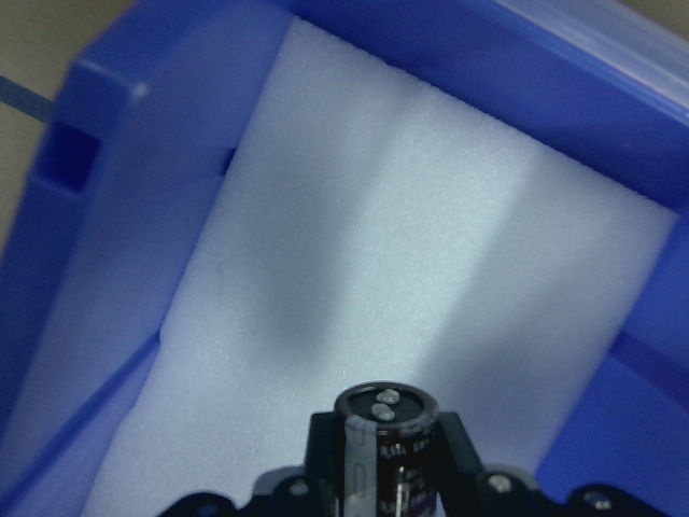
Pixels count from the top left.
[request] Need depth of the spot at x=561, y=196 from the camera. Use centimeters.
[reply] 23.2 centimeters from the camera.
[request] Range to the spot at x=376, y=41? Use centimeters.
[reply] Somewhere near 20.5 centimeters.
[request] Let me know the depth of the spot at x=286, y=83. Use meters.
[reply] That's 0.218 meters.
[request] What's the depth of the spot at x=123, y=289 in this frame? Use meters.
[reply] Somewhere near 0.165 meters.
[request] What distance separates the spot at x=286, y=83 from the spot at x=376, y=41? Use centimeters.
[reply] I'd say 4.3 centimeters.
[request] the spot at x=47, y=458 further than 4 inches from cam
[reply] Yes.
